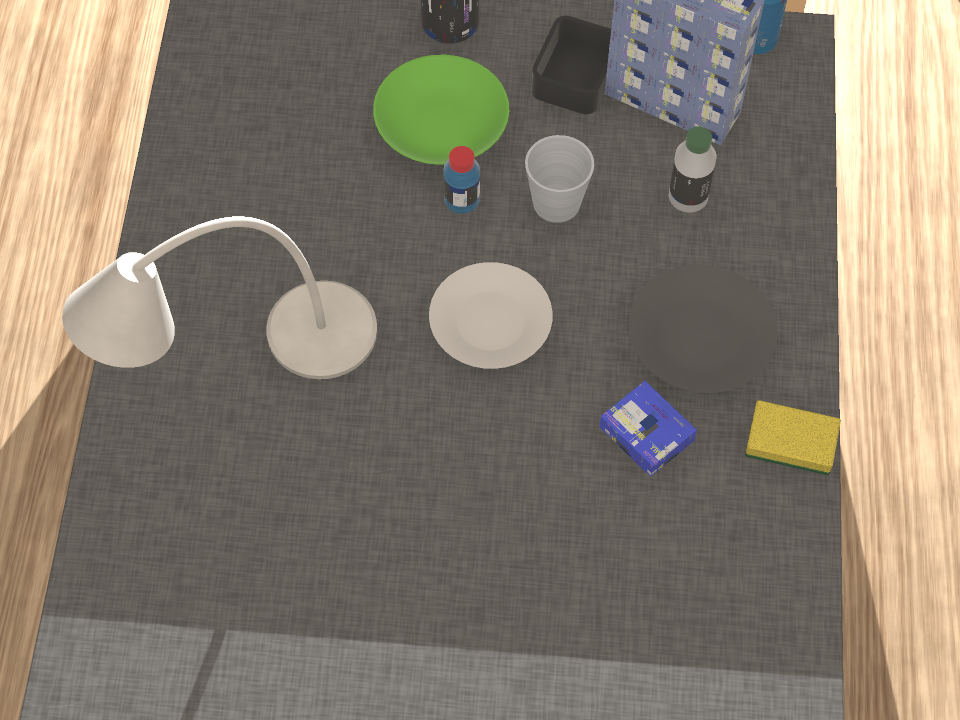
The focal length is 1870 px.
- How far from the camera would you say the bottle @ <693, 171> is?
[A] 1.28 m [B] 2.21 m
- [B]
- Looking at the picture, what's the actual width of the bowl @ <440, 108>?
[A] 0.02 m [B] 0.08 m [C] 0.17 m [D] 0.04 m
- [C]
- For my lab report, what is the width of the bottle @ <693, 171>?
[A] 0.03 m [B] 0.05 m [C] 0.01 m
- [B]
